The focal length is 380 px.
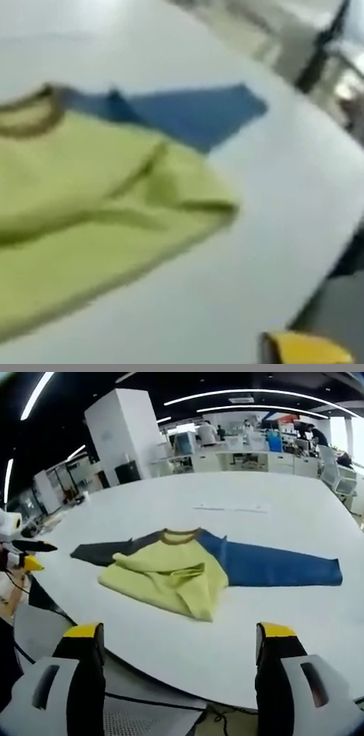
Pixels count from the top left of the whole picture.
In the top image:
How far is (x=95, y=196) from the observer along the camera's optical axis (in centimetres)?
37.2

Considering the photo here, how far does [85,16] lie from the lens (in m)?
0.73

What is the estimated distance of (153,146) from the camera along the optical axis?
470mm

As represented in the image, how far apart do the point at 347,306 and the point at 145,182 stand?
28.4 centimetres

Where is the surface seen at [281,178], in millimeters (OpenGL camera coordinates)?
(157, 5, -576)

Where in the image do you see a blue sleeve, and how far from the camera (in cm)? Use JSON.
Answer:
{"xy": [185, 109], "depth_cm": 59.6}

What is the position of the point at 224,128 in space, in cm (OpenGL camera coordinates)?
(7.1, 8.4, -60.6)

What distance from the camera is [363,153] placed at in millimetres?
841

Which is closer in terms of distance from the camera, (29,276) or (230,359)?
(29,276)

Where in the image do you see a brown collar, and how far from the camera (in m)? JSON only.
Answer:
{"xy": [27, 109], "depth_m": 0.428}

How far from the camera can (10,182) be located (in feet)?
1.11

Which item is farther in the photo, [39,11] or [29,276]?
[39,11]

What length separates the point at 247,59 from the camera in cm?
93.3

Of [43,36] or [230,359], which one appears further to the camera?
[43,36]

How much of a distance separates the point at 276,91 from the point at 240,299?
591 mm

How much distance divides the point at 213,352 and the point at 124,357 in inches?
3.40

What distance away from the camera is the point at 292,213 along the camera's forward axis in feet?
1.72

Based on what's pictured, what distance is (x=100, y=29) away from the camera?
0.71m

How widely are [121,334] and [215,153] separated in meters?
0.32
